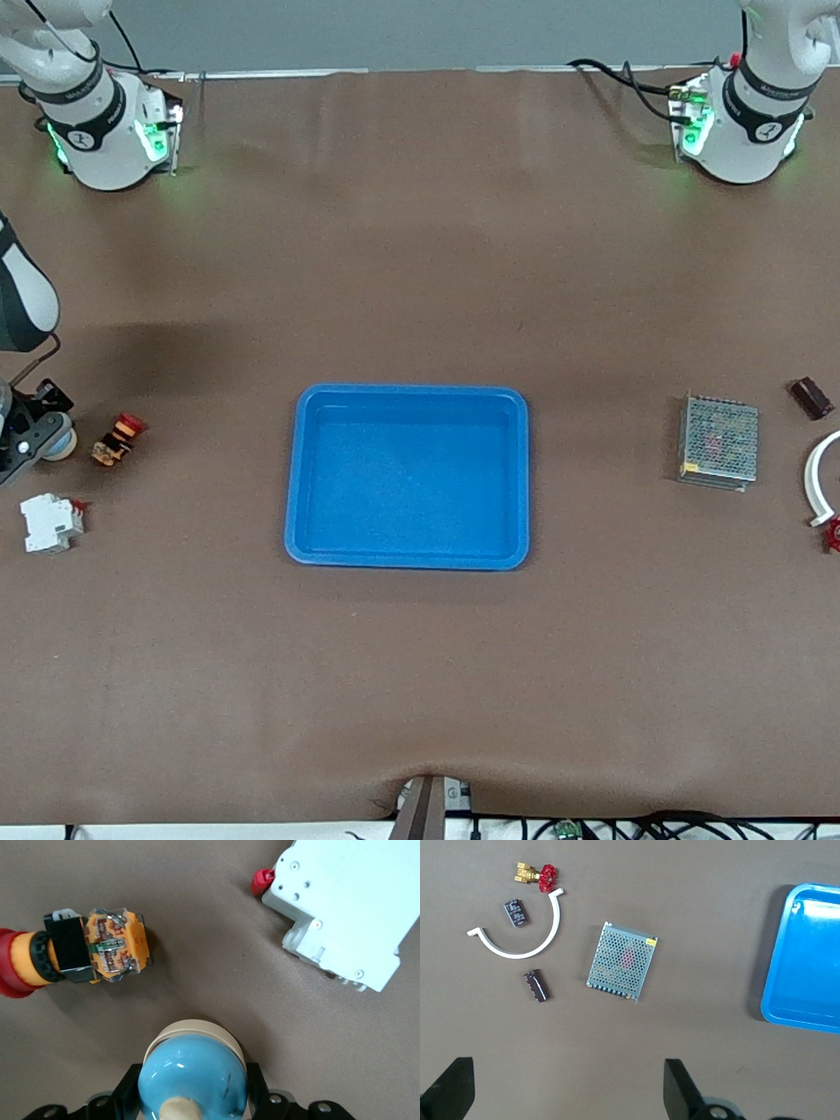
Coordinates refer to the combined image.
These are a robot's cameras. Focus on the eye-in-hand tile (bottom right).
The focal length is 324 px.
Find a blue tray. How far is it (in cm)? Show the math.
Pixel: (820, 952)
Edges: (805, 1028), (827, 886)
Span in pixels = √((827 − 805)² + (1028 − 886)²) = 144 px
Physical span ≈ 26.2 cm
Distance from the camera = focal length × physical span / span in pixels = 324 × 26.2 / 144 = 58.9 cm
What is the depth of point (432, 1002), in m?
0.655
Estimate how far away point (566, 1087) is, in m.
0.669
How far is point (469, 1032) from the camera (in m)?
0.661
